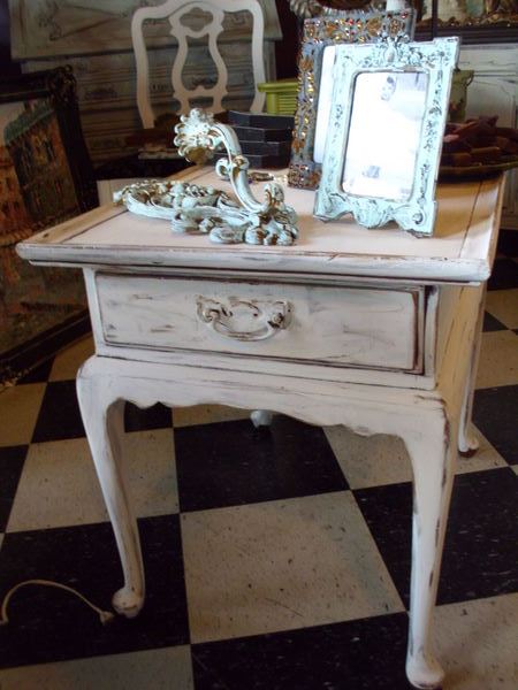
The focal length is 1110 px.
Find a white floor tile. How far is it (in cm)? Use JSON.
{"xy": [281, 567], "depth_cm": 166.7}
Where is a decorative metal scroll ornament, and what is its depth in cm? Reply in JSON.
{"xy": [208, 198], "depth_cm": 137.2}
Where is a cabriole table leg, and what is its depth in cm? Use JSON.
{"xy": [427, 535], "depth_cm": 130.9}
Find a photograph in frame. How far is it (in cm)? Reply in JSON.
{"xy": [386, 133], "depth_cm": 127.4}
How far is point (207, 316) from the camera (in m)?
1.296
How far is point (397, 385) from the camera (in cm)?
126.3
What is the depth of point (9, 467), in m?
1.998
